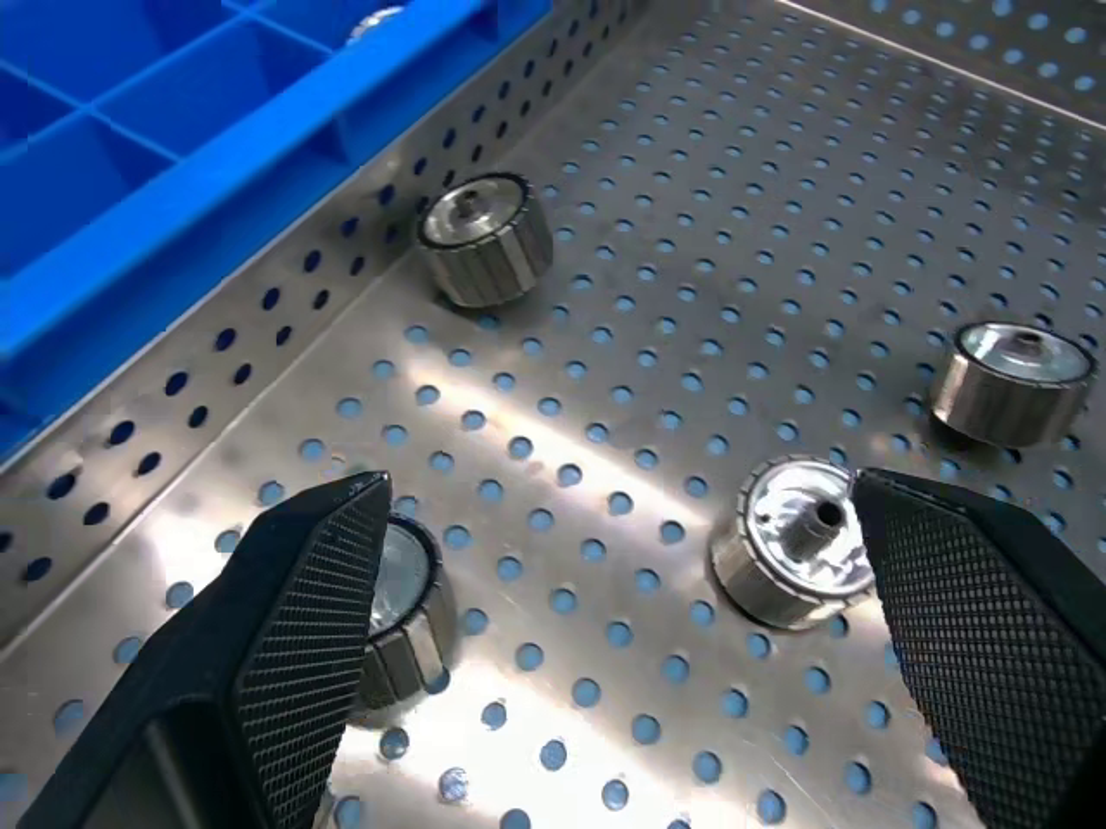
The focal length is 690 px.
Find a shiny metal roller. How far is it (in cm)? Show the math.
Position in the image: (1011, 387)
Endpoints: (987, 443), (1038, 328)
Size in the image = sqrt((1038 - 987)^2 + (443 - 328)^2) = 126 px
Real size ≈ 3.7 cm
Distance from the camera = focal length * real size / size in the image = 690 * 3.7 / 126 = 20.3 cm
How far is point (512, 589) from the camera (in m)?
0.175
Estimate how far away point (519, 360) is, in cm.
21.3
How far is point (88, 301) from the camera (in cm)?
14.0
